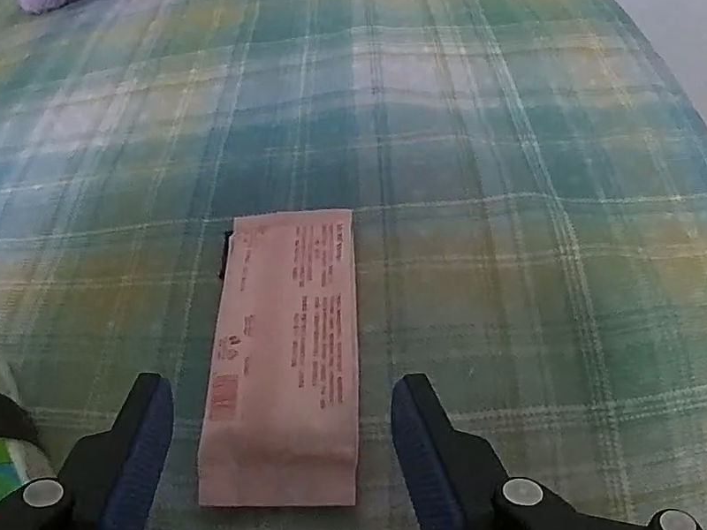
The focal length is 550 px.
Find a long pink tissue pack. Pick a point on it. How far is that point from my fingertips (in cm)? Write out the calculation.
Where the fingertips would meet: pixel (284, 401), depth ≈ 12.9 cm
Long pink tissue pack: pixel (282, 394), depth ≈ 14.2 cm
Forward = object depth - fingertip depth = 14.2 - 12.9 = 1.3 cm
Right of the fingertips ≈ -0.1 cm
Down from the fingertips ≈ 0.2 cm
Distance = sqrt(forward^2 + right^2 + down^2) = sqrt(1.3^2 + (-0.1)^2 + 0.2^2) = 1.3 cm
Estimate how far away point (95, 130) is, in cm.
24.3
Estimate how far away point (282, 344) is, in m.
0.152
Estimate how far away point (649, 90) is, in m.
0.190
